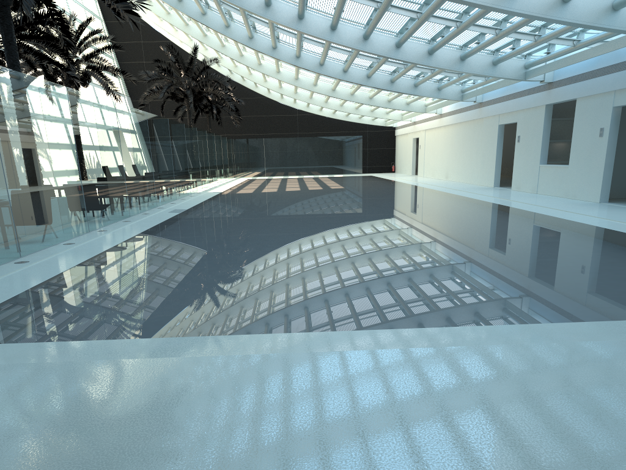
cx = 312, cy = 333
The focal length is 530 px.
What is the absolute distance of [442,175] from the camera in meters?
27.6

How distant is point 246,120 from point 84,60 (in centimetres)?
1938

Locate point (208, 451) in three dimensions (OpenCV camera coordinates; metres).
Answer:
(-0.49, 0.56, 2.52)

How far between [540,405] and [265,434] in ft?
4.89

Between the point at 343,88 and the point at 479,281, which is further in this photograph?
the point at 343,88

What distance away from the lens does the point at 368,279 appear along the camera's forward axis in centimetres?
611

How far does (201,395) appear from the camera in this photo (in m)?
3.14

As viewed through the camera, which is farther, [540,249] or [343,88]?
[343,88]

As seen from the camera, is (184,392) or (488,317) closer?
(184,392)

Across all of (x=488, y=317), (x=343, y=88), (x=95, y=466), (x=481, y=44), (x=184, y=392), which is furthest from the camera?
(x=343, y=88)

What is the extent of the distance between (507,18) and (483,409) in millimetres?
12768

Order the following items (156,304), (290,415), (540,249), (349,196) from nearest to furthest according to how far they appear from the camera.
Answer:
(290,415), (156,304), (540,249), (349,196)

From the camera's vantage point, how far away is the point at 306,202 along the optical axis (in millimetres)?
16835

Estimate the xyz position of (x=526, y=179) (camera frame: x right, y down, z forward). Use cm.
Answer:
(710, -515, 1775)

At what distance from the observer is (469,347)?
378 centimetres

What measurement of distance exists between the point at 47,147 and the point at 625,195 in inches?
558

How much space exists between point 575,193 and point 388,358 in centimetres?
1356

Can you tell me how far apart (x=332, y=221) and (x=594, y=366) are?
29.1ft

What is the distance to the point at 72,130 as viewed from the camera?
32.7 ft

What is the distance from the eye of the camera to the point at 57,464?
245 centimetres

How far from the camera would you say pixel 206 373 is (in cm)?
345

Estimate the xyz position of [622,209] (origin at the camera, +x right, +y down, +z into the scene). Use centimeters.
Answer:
(695, -280, 1198)

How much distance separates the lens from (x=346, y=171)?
38.8m
